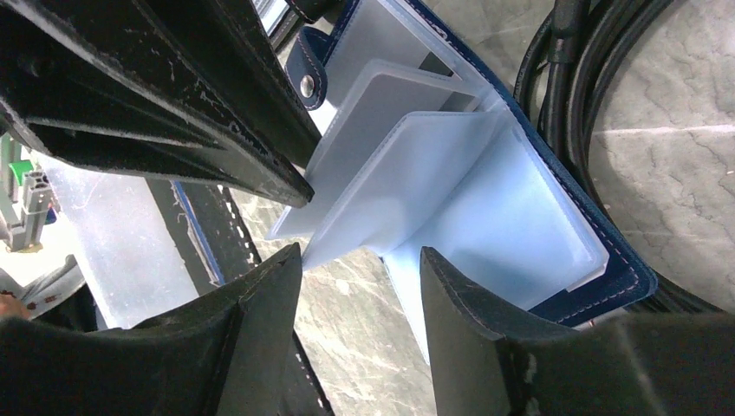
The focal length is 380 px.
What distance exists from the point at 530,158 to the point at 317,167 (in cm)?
7.0

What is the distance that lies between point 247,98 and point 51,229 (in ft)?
3.19

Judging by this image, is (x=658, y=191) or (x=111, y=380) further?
(x=658, y=191)

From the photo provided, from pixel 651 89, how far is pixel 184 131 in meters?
0.14

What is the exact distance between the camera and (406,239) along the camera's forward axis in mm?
163

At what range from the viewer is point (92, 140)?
11.6 cm

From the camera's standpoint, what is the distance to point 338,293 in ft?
0.77

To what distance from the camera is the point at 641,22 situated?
0.346ft

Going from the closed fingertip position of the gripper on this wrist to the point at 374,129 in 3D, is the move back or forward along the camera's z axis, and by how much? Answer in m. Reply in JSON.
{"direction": "back", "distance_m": 0.024}

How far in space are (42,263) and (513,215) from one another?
121.0cm

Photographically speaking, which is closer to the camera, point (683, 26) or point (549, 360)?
point (549, 360)

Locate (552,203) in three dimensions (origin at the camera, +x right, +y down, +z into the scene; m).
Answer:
(0.054, -0.001, 0.114)

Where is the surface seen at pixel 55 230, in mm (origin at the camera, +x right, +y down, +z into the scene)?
(-705, 53, 821)

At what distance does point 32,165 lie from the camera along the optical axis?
68.0cm

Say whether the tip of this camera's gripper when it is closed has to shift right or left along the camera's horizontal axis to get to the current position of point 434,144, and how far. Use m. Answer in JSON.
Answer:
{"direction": "right", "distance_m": 0.024}

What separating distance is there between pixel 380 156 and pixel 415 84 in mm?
28

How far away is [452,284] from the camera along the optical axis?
0.323 ft

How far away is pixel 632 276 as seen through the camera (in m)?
0.11

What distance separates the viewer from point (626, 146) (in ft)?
0.40

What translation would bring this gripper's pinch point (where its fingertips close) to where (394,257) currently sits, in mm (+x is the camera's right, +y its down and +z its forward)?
(15, 4, 19)

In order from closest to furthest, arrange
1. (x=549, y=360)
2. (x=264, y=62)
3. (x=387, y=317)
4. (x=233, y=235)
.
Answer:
(x=549, y=360)
(x=264, y=62)
(x=387, y=317)
(x=233, y=235)

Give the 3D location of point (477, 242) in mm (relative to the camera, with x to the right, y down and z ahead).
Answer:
(38, 13, 137)

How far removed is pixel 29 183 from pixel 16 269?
19.13 inches

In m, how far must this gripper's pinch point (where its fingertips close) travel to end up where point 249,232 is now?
0.15

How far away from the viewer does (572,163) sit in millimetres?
122

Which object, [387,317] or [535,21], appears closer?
[535,21]

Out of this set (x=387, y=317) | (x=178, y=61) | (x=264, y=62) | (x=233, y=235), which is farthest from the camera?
(x=233, y=235)
